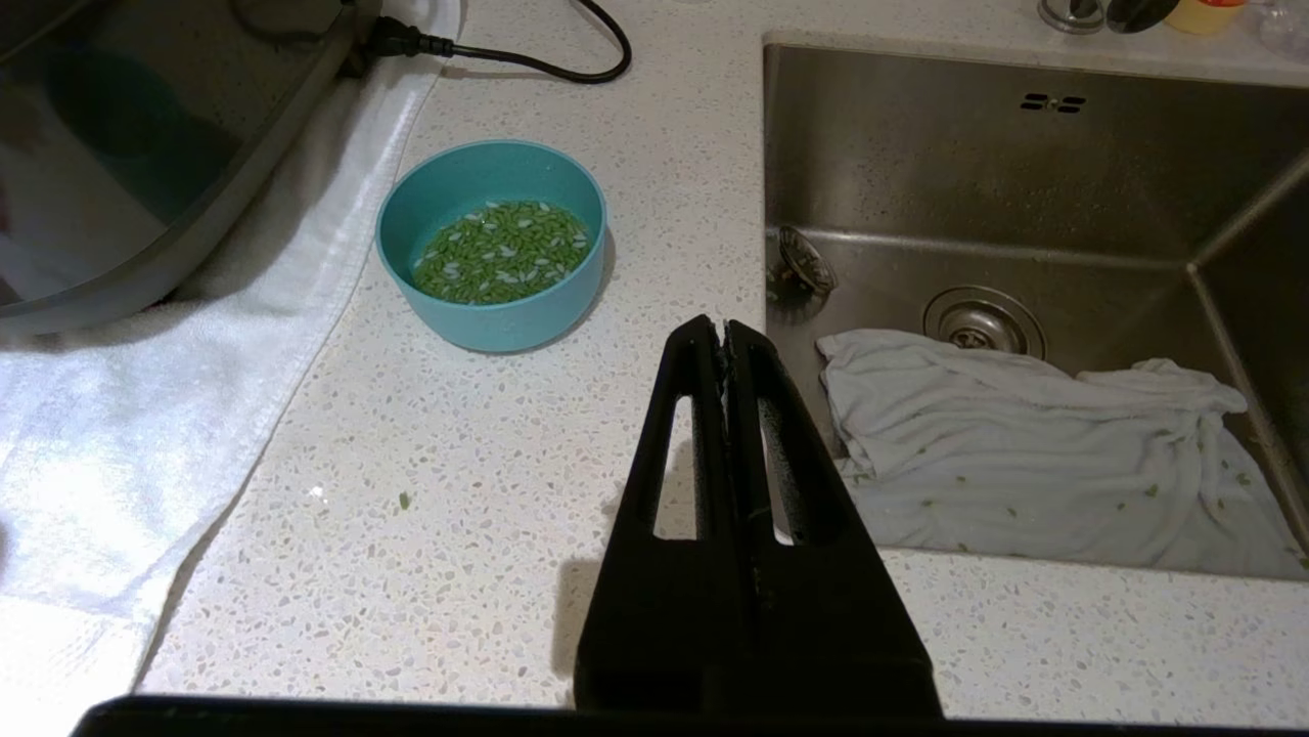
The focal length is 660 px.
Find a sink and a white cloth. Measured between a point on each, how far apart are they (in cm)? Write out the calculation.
Sink: at (1023, 193), depth ≈ 60.1 cm
White cloth: at (1043, 450), depth ≈ 56.1 cm
Offset across the image ≈ 23.1 cm
Depth offset = 60.1 - 56.1 = 4.0 cm
Distance = √(offset across the image² + depth offset²) = √(23.1² + 4.0²) = 23.4 cm
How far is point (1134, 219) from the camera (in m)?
0.62
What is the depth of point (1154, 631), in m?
0.29
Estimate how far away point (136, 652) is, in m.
0.27
